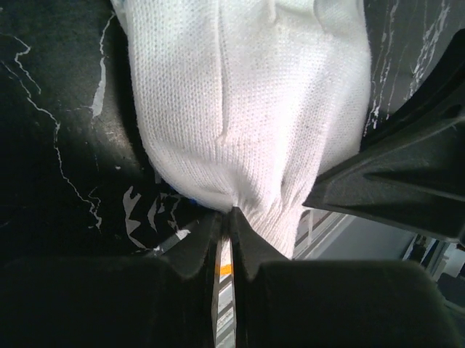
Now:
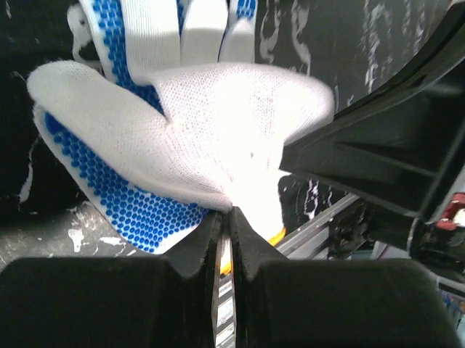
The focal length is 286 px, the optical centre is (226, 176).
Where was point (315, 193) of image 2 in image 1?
[376, 115]
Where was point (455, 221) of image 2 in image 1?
out of view
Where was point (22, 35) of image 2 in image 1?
out of view
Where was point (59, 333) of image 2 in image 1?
on the gripper
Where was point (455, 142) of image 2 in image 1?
out of view
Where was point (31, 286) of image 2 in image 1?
on the gripper
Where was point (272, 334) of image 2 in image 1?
on the gripper
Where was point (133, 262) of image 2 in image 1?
on the gripper
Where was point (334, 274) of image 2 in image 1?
on the gripper
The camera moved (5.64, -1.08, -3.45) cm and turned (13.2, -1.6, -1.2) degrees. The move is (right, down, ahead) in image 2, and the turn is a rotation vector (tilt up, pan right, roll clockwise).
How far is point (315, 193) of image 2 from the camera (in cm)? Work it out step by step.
Match in image 1: (376, 115)
Lens distortion: small
Without the rotation = (376, 115) rotated by (-13.2, 1.6, 1.2) degrees = (384, 185)
Disparity in x = 384 - 315 = 69 px
Pixels from centre = 384 - 226 = 158 px
Depth = (focal length * move right - pixels from centre * move ahead) / disparity = (286 * 5.64 - 158 * (-3.45)) / 69 = (1613.04 - (-545.1)) / 69 = 2158.14 / 69 = 31.3 cm
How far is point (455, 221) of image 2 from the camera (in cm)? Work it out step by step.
Match in image 1: out of view, so can't triangulate
Depth ≈ 13.1 cm
